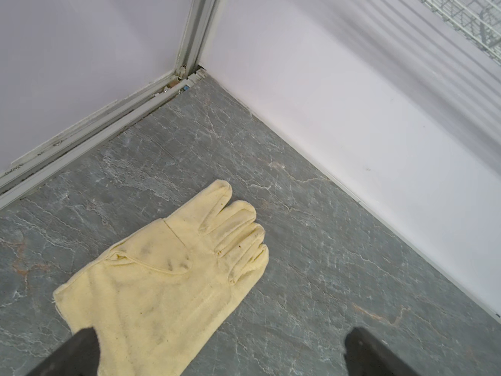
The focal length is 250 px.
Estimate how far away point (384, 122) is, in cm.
42.6
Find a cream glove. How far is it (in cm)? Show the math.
Location: (156, 294)
Opposite edges: (130, 235), (208, 338)
Size in pixels = sqrt((208 - 130)^2 + (338 - 235)^2) = 129 px
Physical size ≈ 13.4 cm
Distance = focal length * physical size / size in pixels = 250 * 13.4 / 129 = 26.0 cm
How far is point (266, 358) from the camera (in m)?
0.288
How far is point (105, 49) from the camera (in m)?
0.334
